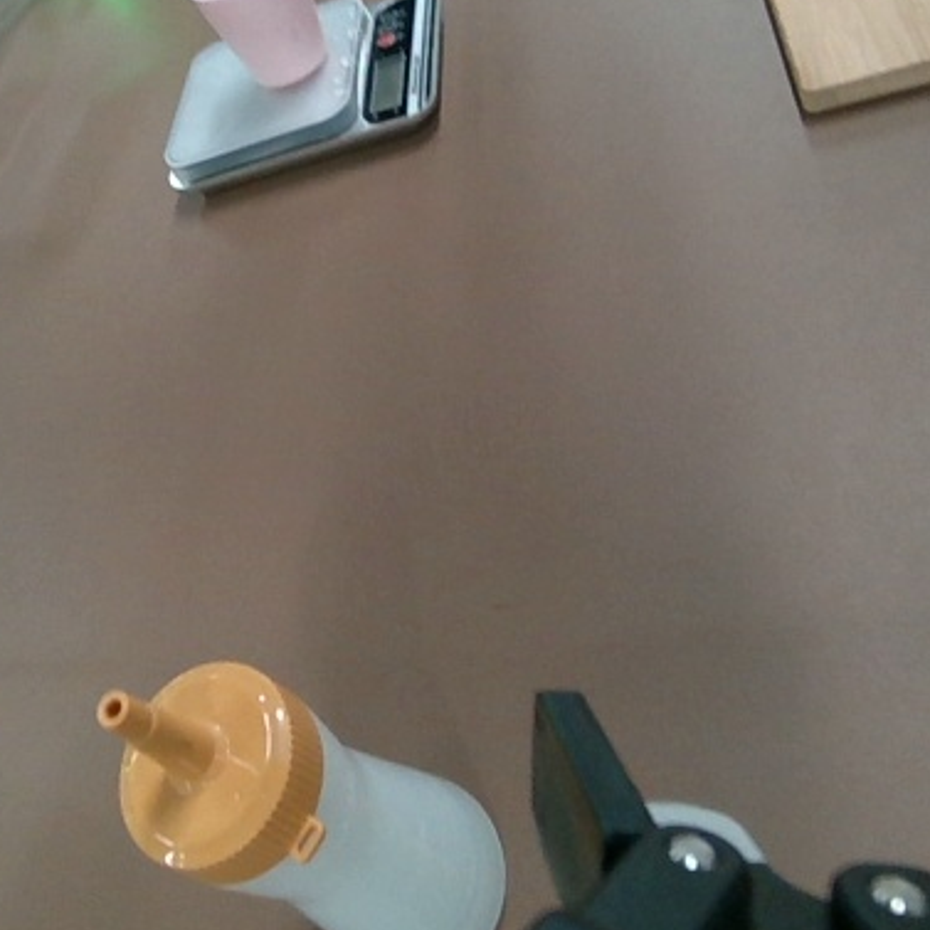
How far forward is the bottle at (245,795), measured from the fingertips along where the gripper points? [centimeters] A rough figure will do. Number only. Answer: 6
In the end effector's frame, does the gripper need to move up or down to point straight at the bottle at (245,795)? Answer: down
